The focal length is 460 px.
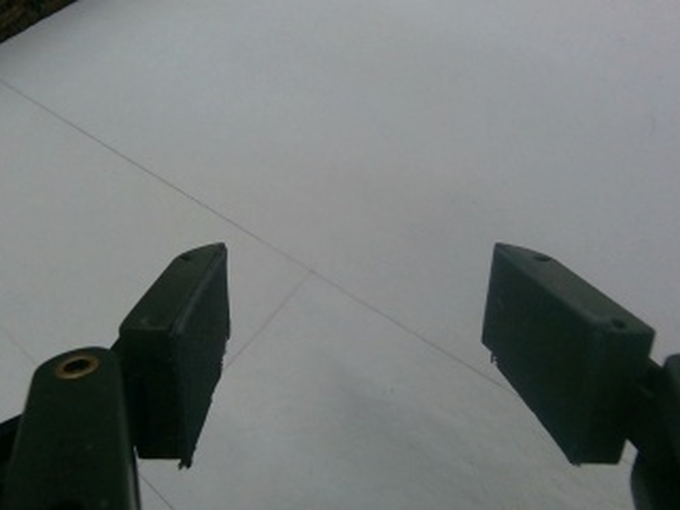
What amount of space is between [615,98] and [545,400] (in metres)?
0.200

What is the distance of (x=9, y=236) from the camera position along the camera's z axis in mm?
203

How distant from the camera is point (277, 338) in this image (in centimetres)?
16.7

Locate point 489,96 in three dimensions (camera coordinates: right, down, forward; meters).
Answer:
(0.075, -0.079, 0.234)

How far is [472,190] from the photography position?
0.659ft

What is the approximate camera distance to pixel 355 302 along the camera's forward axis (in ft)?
0.569

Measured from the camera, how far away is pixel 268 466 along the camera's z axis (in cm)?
14.3

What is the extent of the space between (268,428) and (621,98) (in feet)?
0.719

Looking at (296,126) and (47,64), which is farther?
(47,64)

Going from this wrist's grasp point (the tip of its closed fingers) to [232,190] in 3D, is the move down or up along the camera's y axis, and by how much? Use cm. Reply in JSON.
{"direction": "up", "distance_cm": 3.6}

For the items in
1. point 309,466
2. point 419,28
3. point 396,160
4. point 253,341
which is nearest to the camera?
point 309,466

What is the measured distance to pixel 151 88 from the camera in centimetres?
26.0

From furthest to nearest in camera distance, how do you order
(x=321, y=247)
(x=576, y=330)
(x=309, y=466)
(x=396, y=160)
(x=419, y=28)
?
(x=419, y=28), (x=396, y=160), (x=321, y=247), (x=309, y=466), (x=576, y=330)

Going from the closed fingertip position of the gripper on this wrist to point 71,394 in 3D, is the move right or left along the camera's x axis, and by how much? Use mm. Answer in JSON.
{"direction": "left", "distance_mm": 37}

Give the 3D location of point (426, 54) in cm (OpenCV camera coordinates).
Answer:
(4.7, -11.2, 25.9)

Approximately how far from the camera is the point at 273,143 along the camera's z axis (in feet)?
0.742

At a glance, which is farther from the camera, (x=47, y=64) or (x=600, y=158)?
(x=47, y=64)

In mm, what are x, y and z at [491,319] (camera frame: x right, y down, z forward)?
(32, 14, 99)

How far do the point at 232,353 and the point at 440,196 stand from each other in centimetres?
10.8

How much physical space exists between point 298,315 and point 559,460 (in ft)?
0.311

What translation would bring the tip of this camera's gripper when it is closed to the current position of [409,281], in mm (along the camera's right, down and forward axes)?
(23, 4, 65)

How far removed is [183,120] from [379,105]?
10.3 centimetres

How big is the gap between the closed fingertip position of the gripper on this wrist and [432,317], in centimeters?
6.5

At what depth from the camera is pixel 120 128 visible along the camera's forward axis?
24.1 centimetres

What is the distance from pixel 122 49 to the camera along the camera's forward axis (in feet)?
0.933

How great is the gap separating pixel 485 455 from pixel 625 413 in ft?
0.256
